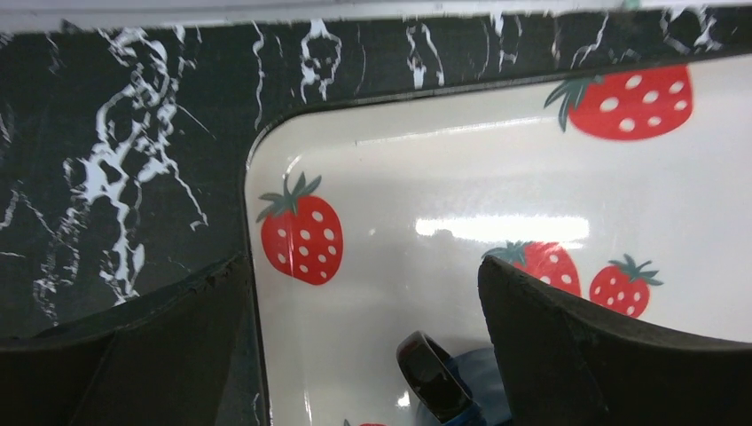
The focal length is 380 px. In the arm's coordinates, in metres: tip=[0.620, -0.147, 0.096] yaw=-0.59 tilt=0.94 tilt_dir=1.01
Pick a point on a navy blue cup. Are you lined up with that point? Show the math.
Navy blue cup: at (455, 383)
Where the gripper would land if it went straight down: (369, 255)
Error right in the image ≈ 0.035 m
Error up in the image ≈ -0.047 m
Image right, in the arm's axes = (cos(yaw), sin(yaw)) = (cos(-0.59), sin(-0.59)) = (0.831, -0.556)
Image up, in the arm's axes = (-sin(yaw), cos(yaw)) = (0.556, 0.831)
Move = error right · image right + error up · image up = 0.035 · (0.831, -0.556) + (-0.047) · (0.556, 0.831) = (0.003, -0.059) m
Goal = tip + move = (0.620, -0.147) + (0.003, -0.059) = (0.623, -0.206) m
Distance to move = √(0.003² + (-0.059)²) = 0.059 m
Lined up (within 0.02 m)? 0.059 ≥ 0.02, so no
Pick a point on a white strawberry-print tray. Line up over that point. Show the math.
White strawberry-print tray: at (588, 188)
Where the gripper would land if it went straight down: (369, 255)
Error right in the image ≈ 0.122 m
Error up in the image ≈ 0.037 m
Image right, in the arm's axes = (cos(yaw), sin(yaw)) = (cos(-0.59), sin(-0.59)) = (0.831, -0.556)
Image up, in the arm's axes = (-sin(yaw), cos(yaw)) = (0.556, 0.831)
Move = error right · image right + error up · image up = 0.122 · (0.831, -0.556) + 0.037 · (0.556, 0.831) = (0.122, -0.037) m
Goal = tip + move = (0.620, -0.147) + (0.122, -0.037) = (0.742, -0.184) m
Distance to move = √(0.122² + (-0.037)²) = 0.127 m
Lined up before the move (within 0.02 m)? 0.127 ≥ 0.02, so no
